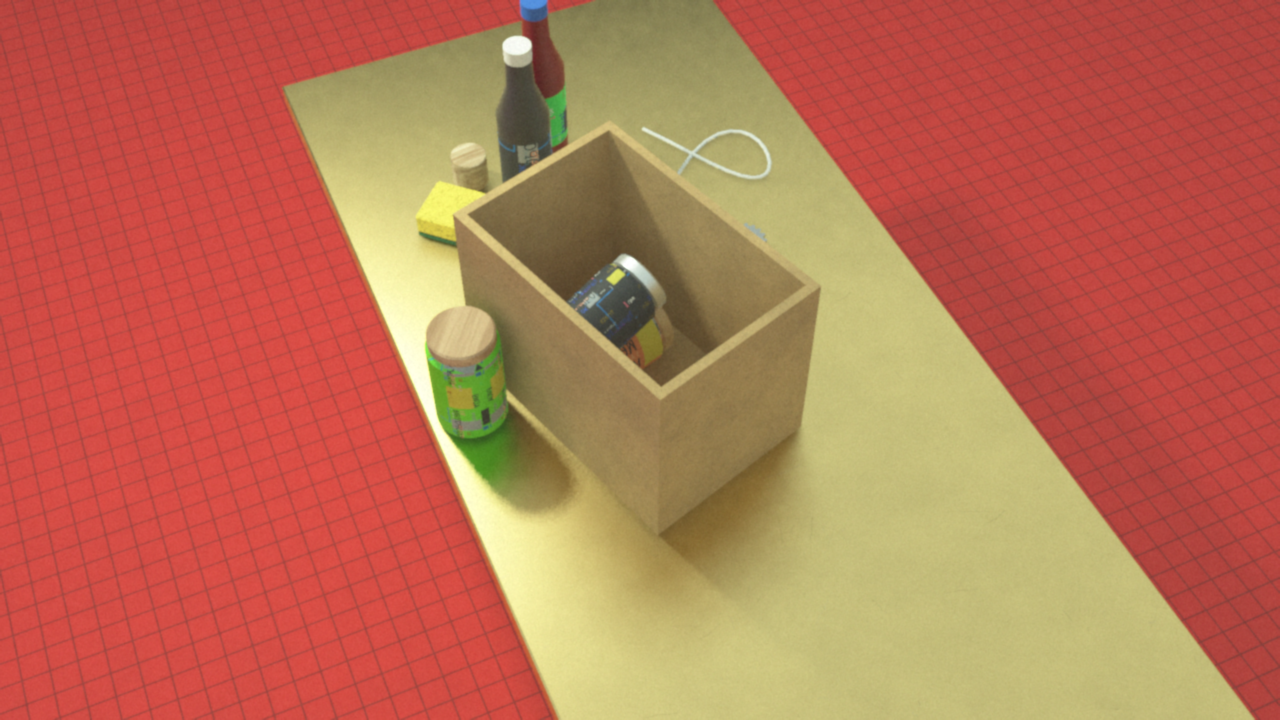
Input: Using depth, how far is the cylinder at (470,166) from pixel (812,287)?
Options: 0.53 m | 0.29 m
Output: 0.53 m
Input: Let me know whether the bottle at (521,113) is farther from the camera than 4 m.
Options: No | Yes
Output: No
Input: How far from the camera would you say the jar at (466,371) is?
Options: 0.86 m | 1.44 m | 2.40 m | 3.99 m
Output: 1.44 m
Input: What distance is pixel (15,27) from the camera at?
Options: 5.80 m | 2.98 m | 1.53 m | 11.28 m
Output: 2.98 m
Input: the depth at the cylinder at (470,166)?
Options: 3.75 m | 1.72 m
Output: 1.72 m
Input: Tell me the distance from the camera to pixel (146,651).
Options: 1.21 m | 3.66 m | 2.11 m | 0.70 m
Output: 2.11 m
Input: Compared with pixel (727,279), is pixel (394,111) farther from the camera?
Options: No | Yes
Output: Yes
